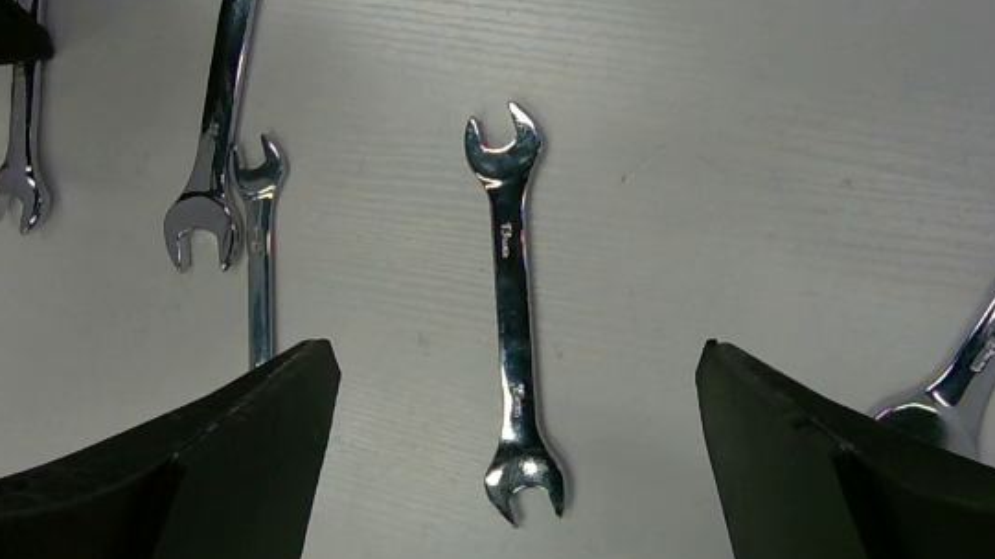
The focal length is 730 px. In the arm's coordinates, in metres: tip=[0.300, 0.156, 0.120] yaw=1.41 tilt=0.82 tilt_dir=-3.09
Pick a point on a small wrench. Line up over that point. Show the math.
Small wrench: at (17, 181)
Where the gripper would land: (590, 294)
Offset right in the picture ~ -0.254 m
Offset up in the picture ~ 0.045 m
Picture right, in the arm's axes = (cos(yaw), sin(yaw)) = (cos(1.41), sin(1.41)) = (0.160, 0.987)
Picture up, in the arm's axes = (-sin(yaw), cos(yaw)) = (-0.987, 0.160)
Move = offset right * picture right + offset up * picture up = -0.254 * (0.160, 0.987) + 0.045 * (-0.987, 0.160) = (-0.085, -0.243) m
Target = tip + move = (0.300, 0.156) + (-0.085, -0.243) = (0.215, -0.087) m
Distance to move = sqrt((-0.085)**2 + (-0.243)**2) = 0.257 m
Lined up already (within 0.02 m)? 0.257 >= 0.02, so no
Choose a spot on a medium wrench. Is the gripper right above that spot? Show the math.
Medium wrench: at (942, 414)
Where the gripper would land: (590, 294)
Offset right in the picture ~ 0.117 m
Offset up in the picture ~ -0.037 m
Picture right, in the arm's axes = (cos(yaw), sin(yaw)) = (cos(1.41), sin(1.41)) = (0.160, 0.987)
Picture up, in the arm's axes = (-sin(yaw), cos(yaw)) = (-0.987, 0.160)
Move = offset right * picture right + offset up * picture up = 0.117 * (0.160, 0.987) + (-0.037) * (-0.987, 0.160) = (0.055, 0.110) m
Target = tip + move = (0.300, 0.156) + (0.055, 0.110) = (0.355, 0.266) m
Distance to move = sqrt(0.055**2 + 0.110**2) = 0.123 m
Lined up (within 0.02 m)? 0.123 >= 0.02, so no
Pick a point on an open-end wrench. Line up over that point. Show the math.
Open-end wrench: at (521, 466)
Where the gripper would land: (590, 294)
Offset right in the picture ~ -0.026 m
Offset up in the picture ~ -0.066 m
Picture right, in the arm's axes = (cos(yaw), sin(yaw)) = (cos(1.41), sin(1.41)) = (0.160, 0.987)
Picture up, in the arm's axes = (-sin(yaw), cos(yaw)) = (-0.987, 0.160)
Move = offset right * picture right + offset up * picture up = -0.026 * (0.160, 0.987) + (-0.066) * (-0.987, 0.160) = (0.061, -0.036) m
Target = tip + move = (0.300, 0.156) + (0.061, -0.036) = (0.361, 0.120) m
Distance to move = sqrt(0.061**2 + (-0.036)**2) = 0.071 m
Lined up already (within 0.02 m)? 0.071 >= 0.02, so no
